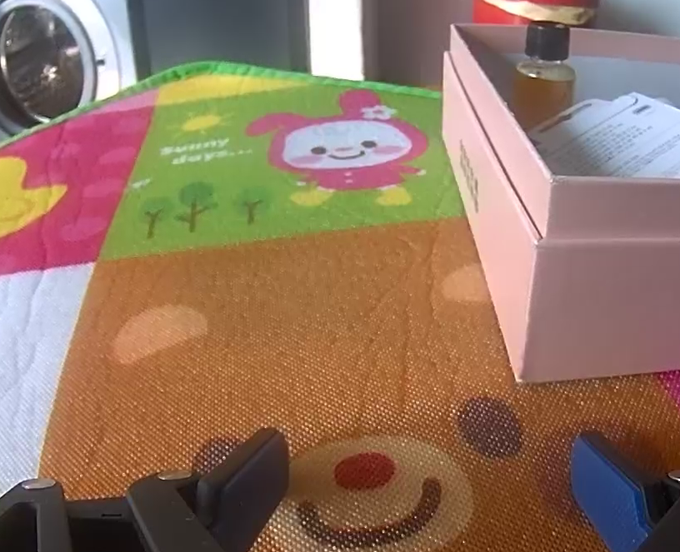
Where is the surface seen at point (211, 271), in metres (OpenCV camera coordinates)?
(-0.052, -0.002, 0.247)

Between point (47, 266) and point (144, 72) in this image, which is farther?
point (144, 72)

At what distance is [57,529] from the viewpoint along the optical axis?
8.1 centimetres

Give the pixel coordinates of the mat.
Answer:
(277, 330)

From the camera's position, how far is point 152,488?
0.320 feet

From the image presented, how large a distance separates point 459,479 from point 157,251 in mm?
168

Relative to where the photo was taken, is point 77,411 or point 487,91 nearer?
point 77,411

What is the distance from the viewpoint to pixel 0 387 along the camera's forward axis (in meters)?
0.20

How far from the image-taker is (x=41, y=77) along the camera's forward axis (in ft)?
4.47

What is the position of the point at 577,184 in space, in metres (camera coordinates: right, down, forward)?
(0.059, -0.023, 0.147)

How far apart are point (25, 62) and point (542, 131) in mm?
1487

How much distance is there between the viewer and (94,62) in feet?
4.05

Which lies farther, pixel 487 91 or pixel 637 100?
pixel 637 100

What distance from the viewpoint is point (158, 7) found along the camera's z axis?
3.790 feet

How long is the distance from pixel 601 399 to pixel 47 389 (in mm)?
181

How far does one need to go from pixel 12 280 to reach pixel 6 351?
0.05 meters

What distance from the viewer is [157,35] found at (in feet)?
3.90

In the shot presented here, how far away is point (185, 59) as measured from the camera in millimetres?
1217
